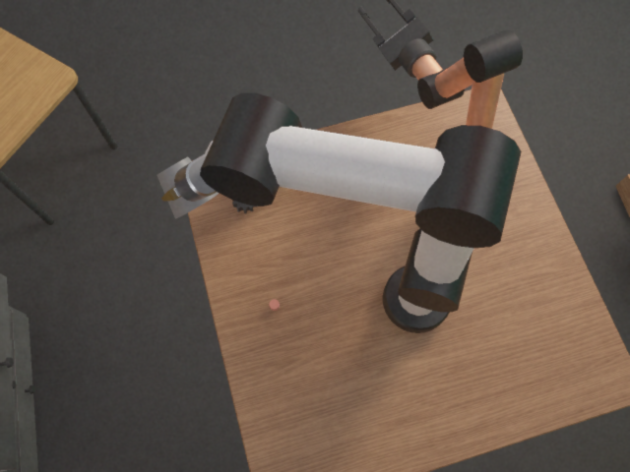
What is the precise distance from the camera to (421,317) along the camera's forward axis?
1107 millimetres

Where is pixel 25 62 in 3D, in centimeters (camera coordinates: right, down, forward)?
(-94.9, -56.9, 192.4)

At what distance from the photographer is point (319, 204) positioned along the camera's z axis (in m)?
1.226

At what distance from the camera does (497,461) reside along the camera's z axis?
1933 mm

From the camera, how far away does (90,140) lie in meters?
2.346

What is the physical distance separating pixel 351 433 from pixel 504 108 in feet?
2.541

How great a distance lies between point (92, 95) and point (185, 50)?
432 millimetres

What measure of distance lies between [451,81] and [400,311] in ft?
1.409

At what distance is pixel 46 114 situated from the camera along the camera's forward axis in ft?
6.144

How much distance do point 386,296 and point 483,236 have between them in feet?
1.547

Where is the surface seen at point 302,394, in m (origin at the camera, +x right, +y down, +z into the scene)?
(-0.023, 0.295, 1.090)

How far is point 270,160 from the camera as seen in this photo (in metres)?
0.711

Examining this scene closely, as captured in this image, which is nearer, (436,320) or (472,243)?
(472,243)

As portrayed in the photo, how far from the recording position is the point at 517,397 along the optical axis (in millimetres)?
1091

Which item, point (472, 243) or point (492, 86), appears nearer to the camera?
point (472, 243)

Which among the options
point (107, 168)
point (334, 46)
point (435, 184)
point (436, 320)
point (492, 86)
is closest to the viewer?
point (435, 184)

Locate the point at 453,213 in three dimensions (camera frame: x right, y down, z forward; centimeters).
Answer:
(15.1, -2.4, 64.0)

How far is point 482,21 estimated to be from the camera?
2569 millimetres

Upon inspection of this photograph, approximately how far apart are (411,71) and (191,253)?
1268 mm

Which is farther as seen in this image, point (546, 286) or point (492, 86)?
point (546, 286)

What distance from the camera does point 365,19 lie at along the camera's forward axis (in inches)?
49.41

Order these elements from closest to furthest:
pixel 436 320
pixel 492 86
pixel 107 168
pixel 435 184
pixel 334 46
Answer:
pixel 435 184 → pixel 492 86 → pixel 436 320 → pixel 107 168 → pixel 334 46

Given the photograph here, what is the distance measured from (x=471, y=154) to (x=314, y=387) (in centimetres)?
60.5
